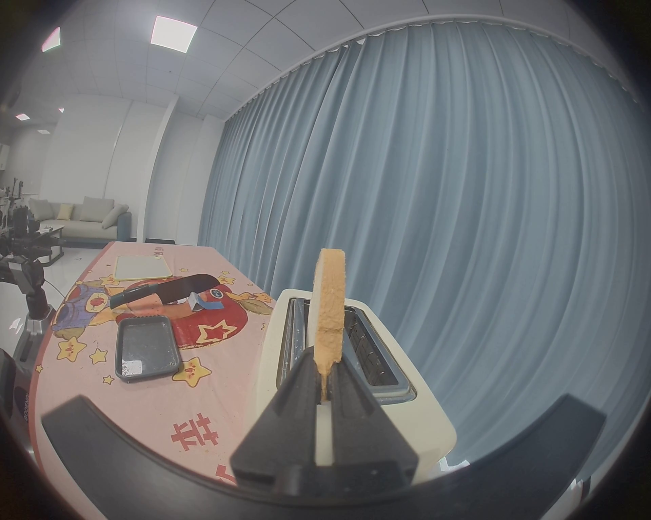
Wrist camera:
(1) Estimate the real-world distance between the spot at pixel 365,218 and the spot at pixel 406,150. Use inches.
Solution: 16.3
(2) Looking at this photo, what's the depth of the spot at pixel 387,351? Use inches.
Solution: 6.0
(3) What's nearer the camera in this picture, the spot at pixel 410,112 or the spot at pixel 476,228?
Solution: spot at pixel 476,228
(4) Which is closer: the spot at pixel 244,125, the spot at pixel 365,218?
Solution: spot at pixel 365,218
(5) distance from camera to the spot at pixel 406,150? Use inches.
Solution: 29.4
(6) Estimate depth: the spot at pixel 200,344. Use inches.
Solution: 10.4
